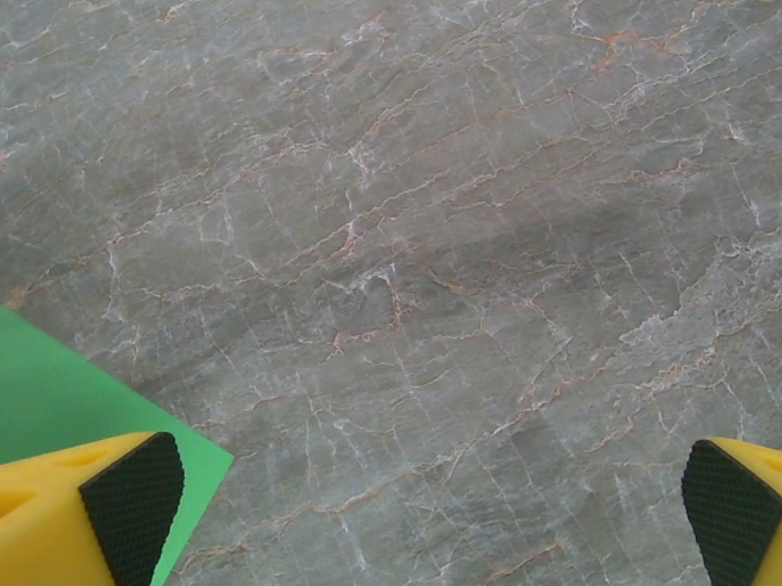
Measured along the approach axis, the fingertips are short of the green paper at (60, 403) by 0.132m.
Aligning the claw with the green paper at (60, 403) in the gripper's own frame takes 0.186m to the left and 0.103m down.
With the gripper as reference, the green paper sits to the left.
